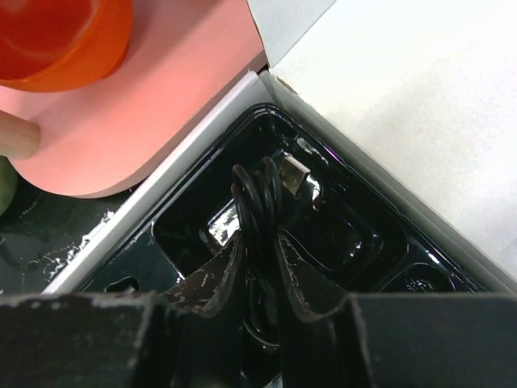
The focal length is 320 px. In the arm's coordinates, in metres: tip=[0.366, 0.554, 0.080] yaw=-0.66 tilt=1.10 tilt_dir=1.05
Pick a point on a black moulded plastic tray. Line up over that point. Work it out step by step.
Black moulded plastic tray: pixel (350, 234)
Going straight down, the gripper lands at: (257, 238)
Error right in the image ≈ 0.043 m
Error up in the image ≈ 0.005 m
Image right, in the arm's axes = (cos(yaw), sin(yaw)) = (cos(-0.66), sin(-0.66)) = (0.790, -0.613)
Image up, in the arm's axes = (-sin(yaw), cos(yaw)) = (0.613, 0.790)
Move = error right * image right + error up * image up = 0.043 * (0.790, -0.613) + 0.005 * (0.613, 0.790) = (0.037, -0.022) m
New position = tip + move = (0.366, 0.554) + (0.037, -0.022) = (0.403, 0.532) m
Distance to move = sqrt(0.037^2 + (-0.022)^2) = 0.043 m
Lined up before moving (within 0.02 m)? 0.043 >= 0.02, so no
